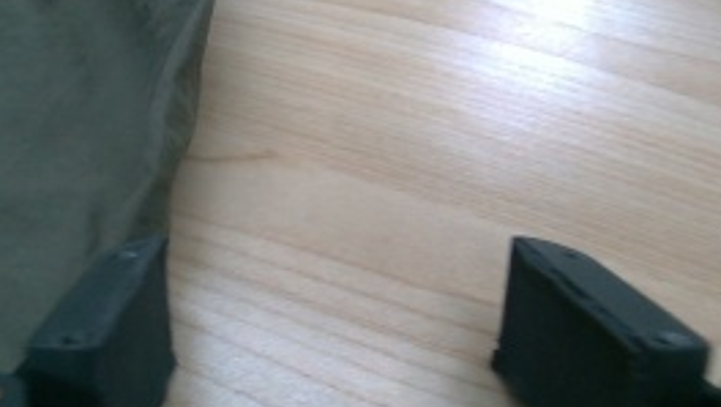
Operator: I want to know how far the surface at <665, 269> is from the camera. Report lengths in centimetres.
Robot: About 13 cm.
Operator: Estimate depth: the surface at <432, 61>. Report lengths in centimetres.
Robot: 15 cm.
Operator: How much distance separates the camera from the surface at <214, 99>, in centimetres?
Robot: Looks like 14 cm.
